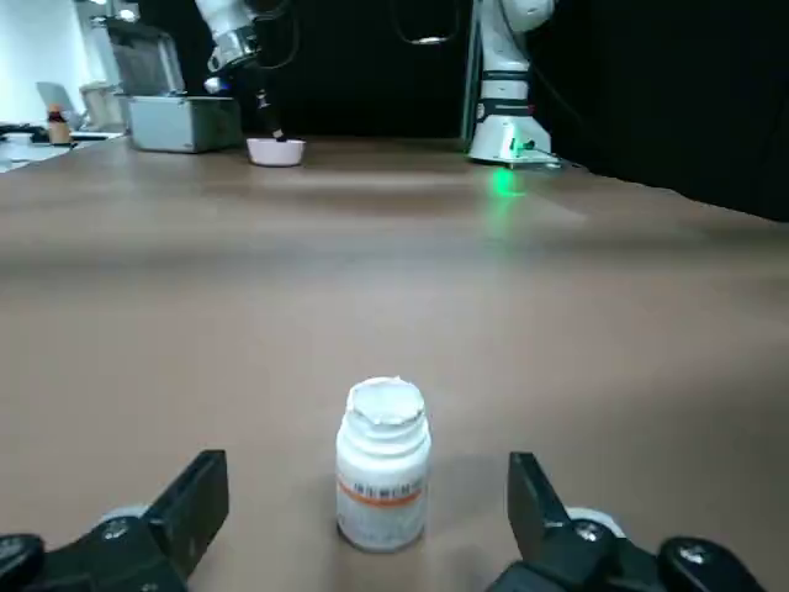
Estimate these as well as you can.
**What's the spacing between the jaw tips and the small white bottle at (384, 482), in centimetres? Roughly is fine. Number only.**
1

